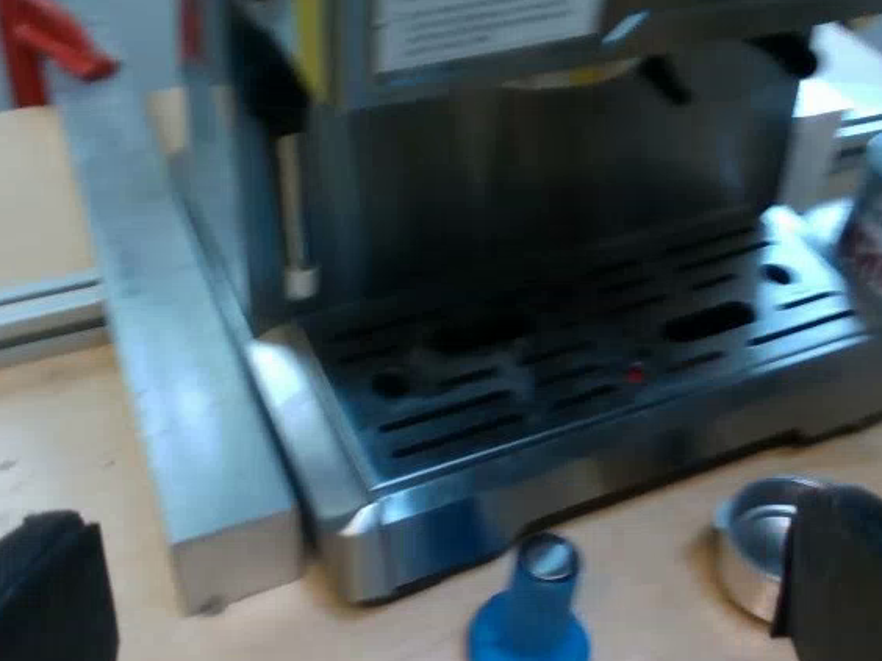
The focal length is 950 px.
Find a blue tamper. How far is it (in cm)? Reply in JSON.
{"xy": [529, 639], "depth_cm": 36.8}
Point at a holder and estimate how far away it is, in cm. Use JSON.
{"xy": [765, 528], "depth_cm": 42.9}
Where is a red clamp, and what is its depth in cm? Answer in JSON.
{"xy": [41, 36], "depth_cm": 65.1}
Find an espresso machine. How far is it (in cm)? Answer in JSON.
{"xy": [541, 192], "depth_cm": 47.9}
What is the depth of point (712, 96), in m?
0.483
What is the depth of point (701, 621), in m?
0.415
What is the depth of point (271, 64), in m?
0.366
